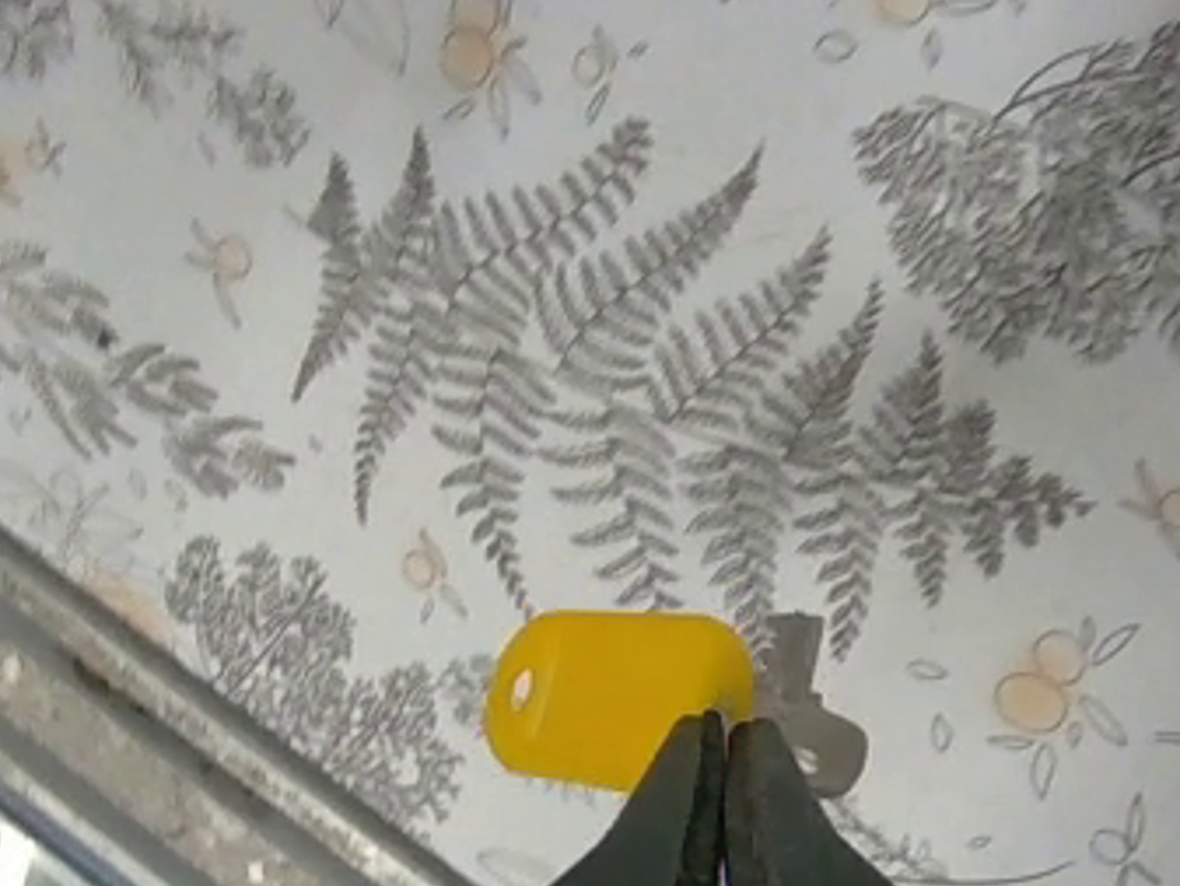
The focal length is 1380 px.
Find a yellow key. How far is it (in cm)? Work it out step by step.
Location: (597, 684)
Opposite edges: (619, 614), (619, 789)
Span in the image = 789 - 614 = 175 px
Real span ≈ 2.1 cm
Depth = focal length × real span / span in the image = 1380 × 2.1 / 175 = 16.6 cm
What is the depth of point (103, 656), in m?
0.32
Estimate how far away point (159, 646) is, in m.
0.31
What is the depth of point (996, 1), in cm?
21.9
